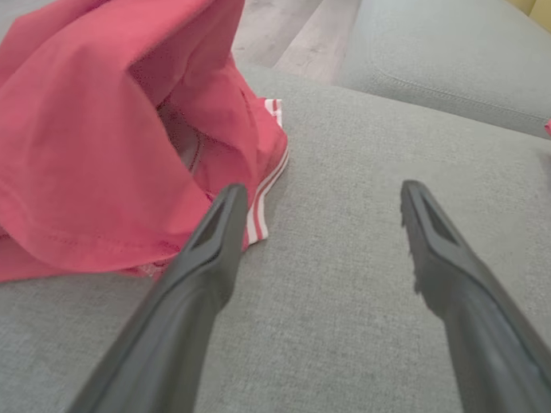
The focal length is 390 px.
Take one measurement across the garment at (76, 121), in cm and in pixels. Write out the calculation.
Real size ≈ 13.4 cm
Endpoints: (57, 0), (101, 271)
Apparent size = √((101 − 57)² + (271 − 0)²) = 275 px
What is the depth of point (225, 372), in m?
0.18
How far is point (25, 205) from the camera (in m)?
0.17
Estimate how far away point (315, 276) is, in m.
0.23
